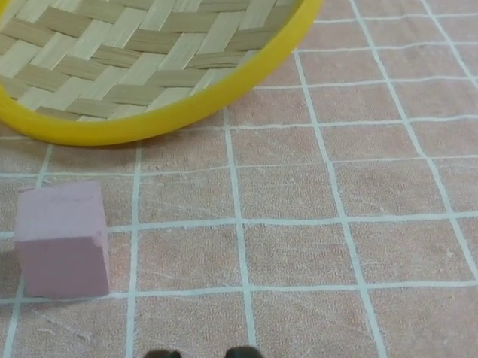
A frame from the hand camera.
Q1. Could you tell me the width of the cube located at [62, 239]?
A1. The cube located at [62, 239]: about 3.4 centimetres.

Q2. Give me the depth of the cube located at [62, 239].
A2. It's roughly 24.7 centimetres from the lens.

